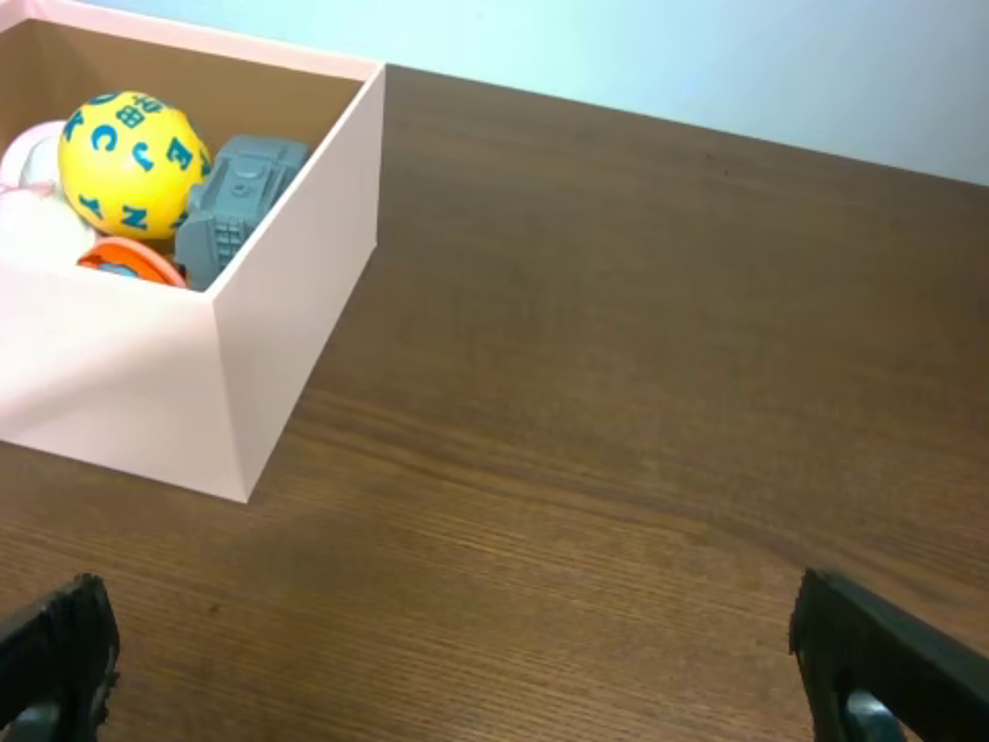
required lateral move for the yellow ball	Left
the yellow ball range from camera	28.3 centimetres
